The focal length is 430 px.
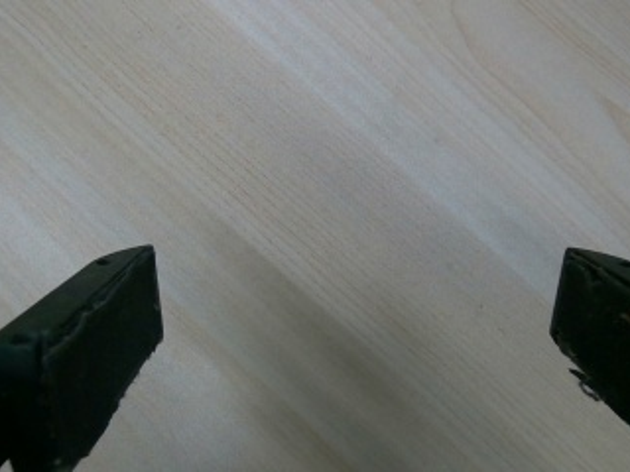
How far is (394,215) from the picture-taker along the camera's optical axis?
0.14m

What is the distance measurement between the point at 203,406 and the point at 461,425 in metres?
0.08

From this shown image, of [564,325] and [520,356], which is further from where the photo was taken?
[520,356]

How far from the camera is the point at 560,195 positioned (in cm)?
14.6

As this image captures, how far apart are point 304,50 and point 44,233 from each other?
104 millimetres

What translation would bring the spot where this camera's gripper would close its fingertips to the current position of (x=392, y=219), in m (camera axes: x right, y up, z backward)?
(0.016, 0.012, -0.029)

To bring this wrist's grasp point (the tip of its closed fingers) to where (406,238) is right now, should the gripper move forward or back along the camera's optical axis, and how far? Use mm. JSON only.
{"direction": "forward", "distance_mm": 29}

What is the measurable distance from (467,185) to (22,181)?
146mm

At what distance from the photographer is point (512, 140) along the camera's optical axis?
0.483 ft

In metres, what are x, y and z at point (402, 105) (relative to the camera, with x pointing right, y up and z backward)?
(0.030, 0.045, -0.147)

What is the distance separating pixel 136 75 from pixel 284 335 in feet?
0.33

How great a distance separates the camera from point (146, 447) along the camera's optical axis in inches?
5.08

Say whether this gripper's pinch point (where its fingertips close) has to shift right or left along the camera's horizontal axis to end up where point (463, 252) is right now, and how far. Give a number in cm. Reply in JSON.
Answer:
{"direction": "right", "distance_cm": 4.0}

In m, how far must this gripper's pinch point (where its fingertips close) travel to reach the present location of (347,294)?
0.03

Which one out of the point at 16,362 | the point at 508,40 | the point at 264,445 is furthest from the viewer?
the point at 508,40

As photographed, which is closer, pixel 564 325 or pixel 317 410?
pixel 564 325

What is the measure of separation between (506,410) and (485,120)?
0.317 ft

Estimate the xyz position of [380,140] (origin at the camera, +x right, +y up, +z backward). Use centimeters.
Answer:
(2.2, 3.2, -14.5)

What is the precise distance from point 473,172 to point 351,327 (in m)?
0.07

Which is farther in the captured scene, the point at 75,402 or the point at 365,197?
the point at 365,197

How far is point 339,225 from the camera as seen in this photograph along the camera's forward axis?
0.14 meters

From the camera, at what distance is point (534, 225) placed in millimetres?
144

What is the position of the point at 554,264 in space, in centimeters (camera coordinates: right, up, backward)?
(8.1, -1.0, -14.3)

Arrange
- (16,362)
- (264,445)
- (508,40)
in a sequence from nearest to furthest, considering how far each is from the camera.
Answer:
(16,362), (264,445), (508,40)

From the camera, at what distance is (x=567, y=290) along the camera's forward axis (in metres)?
0.08

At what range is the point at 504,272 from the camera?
141mm

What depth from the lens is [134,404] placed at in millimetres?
130
